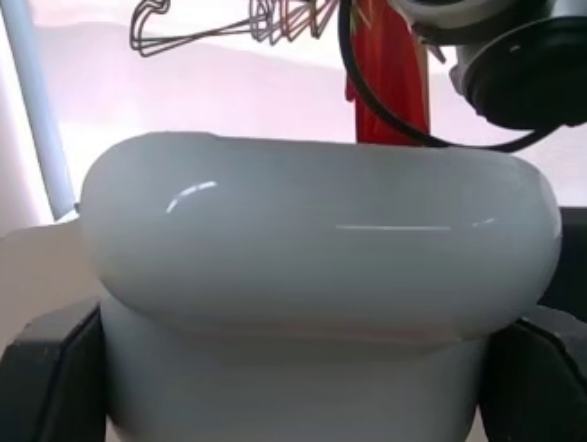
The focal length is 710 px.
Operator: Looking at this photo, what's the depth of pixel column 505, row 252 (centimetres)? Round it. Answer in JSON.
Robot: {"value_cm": 8}
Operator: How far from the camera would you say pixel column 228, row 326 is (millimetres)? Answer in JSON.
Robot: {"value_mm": 80}
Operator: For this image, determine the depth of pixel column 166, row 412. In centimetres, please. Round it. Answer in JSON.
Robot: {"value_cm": 9}
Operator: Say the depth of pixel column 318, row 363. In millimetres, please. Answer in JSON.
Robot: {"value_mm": 87}
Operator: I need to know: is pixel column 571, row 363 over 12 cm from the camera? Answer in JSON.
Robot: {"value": false}
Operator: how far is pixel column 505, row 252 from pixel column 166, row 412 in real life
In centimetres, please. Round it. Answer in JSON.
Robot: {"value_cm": 5}
